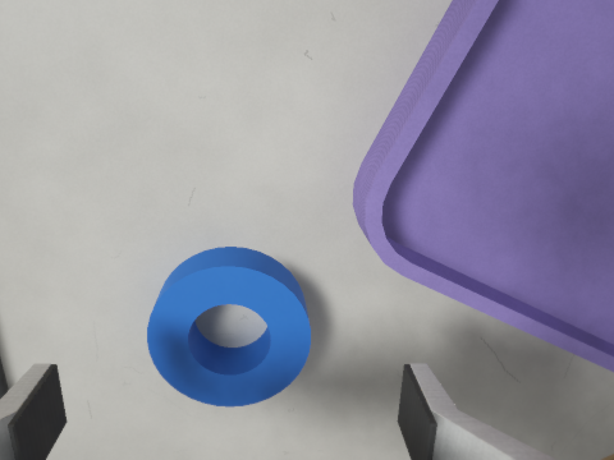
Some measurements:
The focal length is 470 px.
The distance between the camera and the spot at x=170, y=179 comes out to 7 in.
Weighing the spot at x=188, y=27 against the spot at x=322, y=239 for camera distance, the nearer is the spot at x=188, y=27.
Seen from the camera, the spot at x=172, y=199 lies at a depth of 7 in.
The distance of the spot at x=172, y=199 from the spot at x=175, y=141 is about 1 in.
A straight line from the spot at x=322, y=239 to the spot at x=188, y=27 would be 4 in long.
